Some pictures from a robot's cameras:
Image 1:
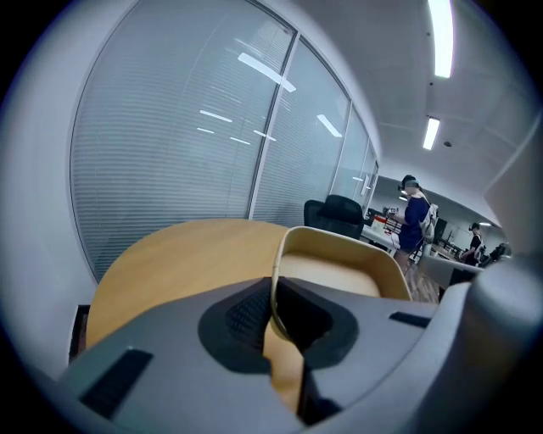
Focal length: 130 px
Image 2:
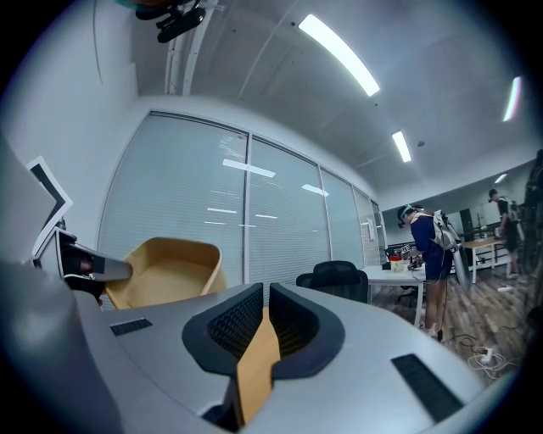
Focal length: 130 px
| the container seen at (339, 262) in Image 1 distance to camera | 0.14m |
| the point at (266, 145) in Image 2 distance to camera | 1.30m |
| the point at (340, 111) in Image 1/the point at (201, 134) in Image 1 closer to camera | The point at (201, 134) in Image 1 |
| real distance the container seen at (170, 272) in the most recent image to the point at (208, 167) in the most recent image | 0.98m |
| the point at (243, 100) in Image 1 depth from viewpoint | 0.57m |
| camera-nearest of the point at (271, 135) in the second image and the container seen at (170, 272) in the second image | The container seen at (170, 272) in the second image |
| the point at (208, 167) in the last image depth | 0.93m |
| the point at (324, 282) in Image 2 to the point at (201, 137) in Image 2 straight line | 1.52m |
